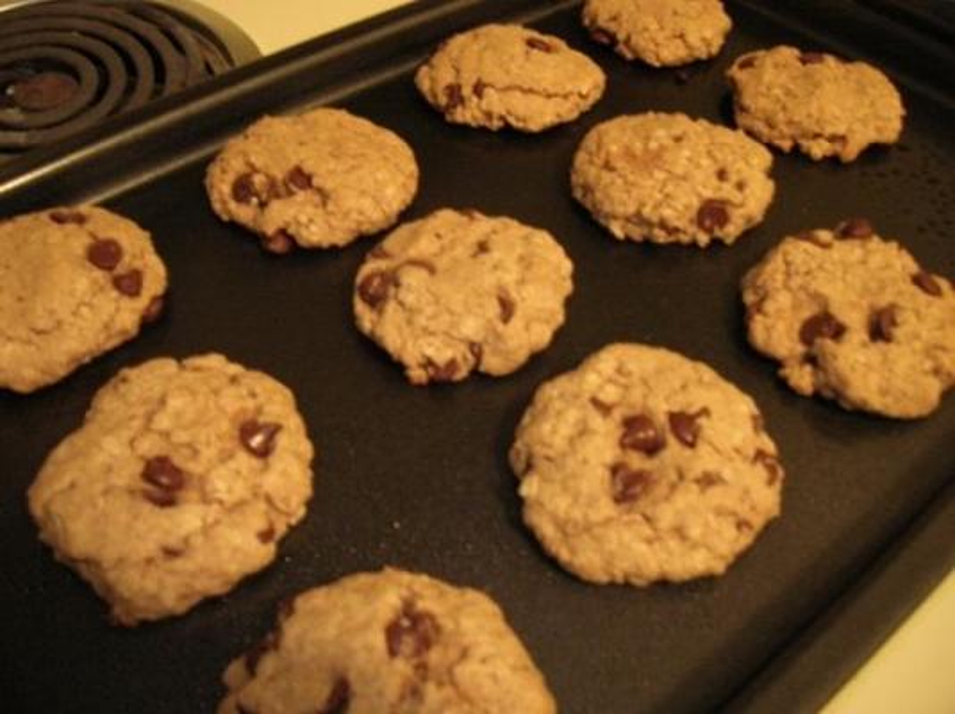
Question: Q: distance between the surface at (536,150) and the cookie at (175,484)?
(A) 153.1 cm
(B) 15.5 cm
(C) 71.3 cm
(D) 33.2 cm
Answer: (B) 15.5 cm

Question: Q: distance between the surface at (38,443) and the surface at (532,170)?
(A) 15.9 cm
(B) 8.9 cm
Answer: (A) 15.9 cm

Question: Answer this for the image: the surface at (532,170) closer to the camera than the surface at (38,443)?
(A) No
(B) Yes
Answer: (A) No

Question: The surface at (536,150) closer than the surface at (368,514)?
(A) Yes
(B) No
Answer: (B) No

Question: What's the depth to the cookie at (175,484)?
(A) 17.5 cm
(B) 32.4 cm
(C) 5.1 cm
(D) 9.4 cm
Answer: (B) 32.4 cm

